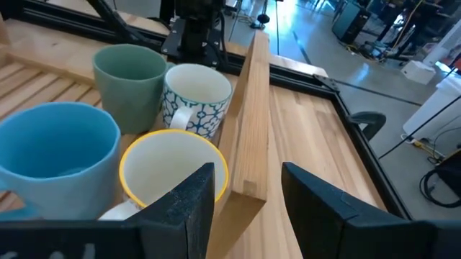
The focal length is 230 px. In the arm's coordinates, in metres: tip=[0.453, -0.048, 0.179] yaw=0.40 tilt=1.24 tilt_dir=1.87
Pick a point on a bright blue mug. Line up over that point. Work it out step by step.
Bright blue mug: at (60, 137)
Going straight down, the gripper lands at: (237, 195)
Error right in the picture ≈ -0.151 m
Error up in the picture ≈ 0.098 m
Picture right, in the arm's axes = (cos(yaw), sin(yaw)) = (cos(0.40), sin(0.40)) = (0.921, 0.389)
Picture up, in the arm's axes = (-sin(yaw), cos(yaw)) = (-0.389, 0.921)
Move = error right × picture right + error up × picture up = -0.151 × (0.921, 0.389) + 0.098 × (-0.389, 0.921) = (-0.177, 0.032) m
Goal = tip + move = (0.453, -0.048) + (-0.177, 0.032) = (0.276, -0.016) m
Distance to move = √((-0.177)² + 0.032²) = 0.180 m
Lined up already (within 0.02 m)? 0.180 ≥ 0.02, so no
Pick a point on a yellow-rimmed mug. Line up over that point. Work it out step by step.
Yellow-rimmed mug: at (170, 152)
Going straight down, the gripper lands at: (237, 195)
Error right in the picture ≈ -0.043 m
Error up in the picture ≈ 0.081 m
Picture right, in the arm's axes = (cos(yaw), sin(yaw)) = (cos(0.40), sin(0.40)) = (0.921, 0.389)
Picture up, in the arm's axes = (-sin(yaw), cos(yaw)) = (-0.389, 0.921)
Move = error right × picture right + error up × picture up = -0.043 × (0.921, 0.389) + 0.081 × (-0.389, 0.921) = (-0.071, 0.058) m
Goal = tip + move = (0.453, -0.048) + (-0.071, 0.058) = (0.382, 0.010) m
Distance to move = √((-0.071)² + 0.058²) = 0.092 m
Lined up already (within 0.02 m)? 0.092 ≥ 0.02, so no
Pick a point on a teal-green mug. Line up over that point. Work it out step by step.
Teal-green mug: at (130, 67)
Going straight down, the gripper lands at: (237, 195)
Error right in the picture ≈ -0.126 m
Error up in the picture ≈ 0.234 m
Picture right, in the arm's axes = (cos(yaw), sin(yaw)) = (cos(0.40), sin(0.40)) = (0.921, 0.389)
Picture up, in the arm's axes = (-sin(yaw), cos(yaw)) = (-0.389, 0.921)
Move = error right × picture right + error up × picture up = -0.126 × (0.921, 0.389) + 0.234 × (-0.389, 0.921) = (-0.207, 0.167) m
Goal = tip + move = (0.453, -0.048) + (-0.207, 0.167) = (0.246, 0.119) m
Distance to move = √((-0.207)² + 0.167²) = 0.266 m
Lined up already (within 0.02 m)? 0.266 ≥ 0.02, so no
